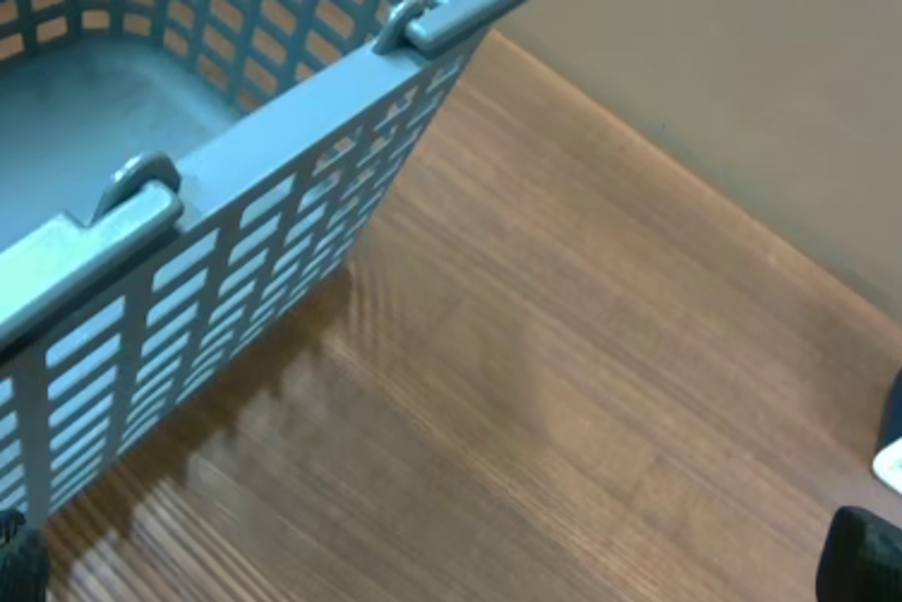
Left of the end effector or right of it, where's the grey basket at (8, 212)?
left
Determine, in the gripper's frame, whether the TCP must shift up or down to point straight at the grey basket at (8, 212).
down
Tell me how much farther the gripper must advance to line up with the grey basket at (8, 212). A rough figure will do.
about 13in
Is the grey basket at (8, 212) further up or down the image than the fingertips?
up
